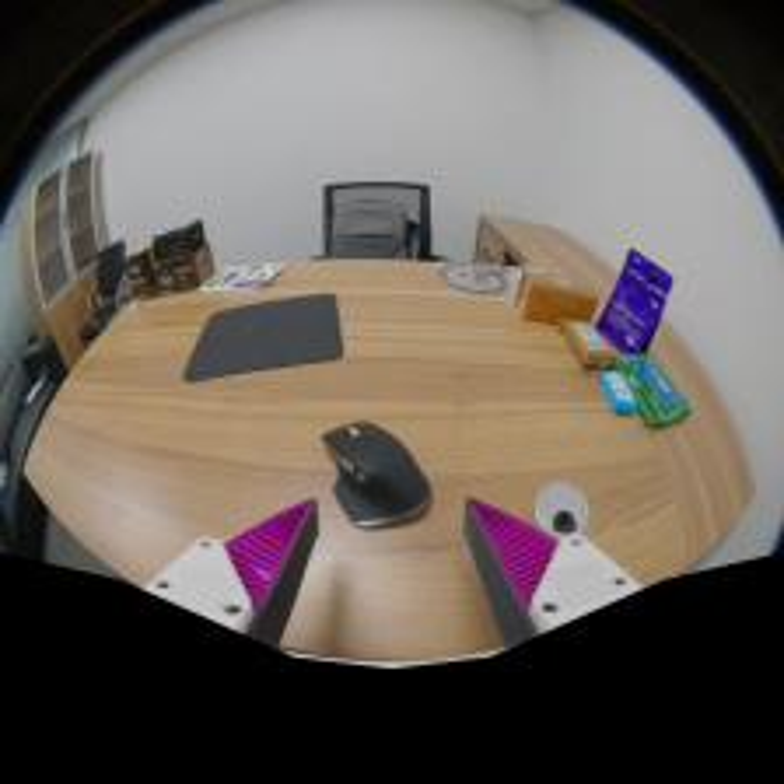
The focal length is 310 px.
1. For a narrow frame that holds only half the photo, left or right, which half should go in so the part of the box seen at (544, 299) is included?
Right.
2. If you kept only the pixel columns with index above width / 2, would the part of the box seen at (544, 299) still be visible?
Yes.
